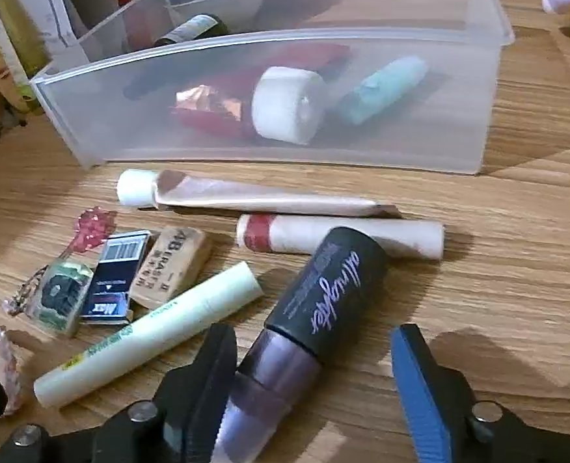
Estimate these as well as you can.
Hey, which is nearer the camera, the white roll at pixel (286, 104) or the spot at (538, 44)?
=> The white roll at pixel (286, 104).
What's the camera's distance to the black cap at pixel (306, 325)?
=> 0.119 meters.
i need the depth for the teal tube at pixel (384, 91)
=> 0.156 meters.
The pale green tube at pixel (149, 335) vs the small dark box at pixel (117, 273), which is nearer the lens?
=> The pale green tube.
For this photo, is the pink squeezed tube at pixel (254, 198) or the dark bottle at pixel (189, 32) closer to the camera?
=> The pink squeezed tube.
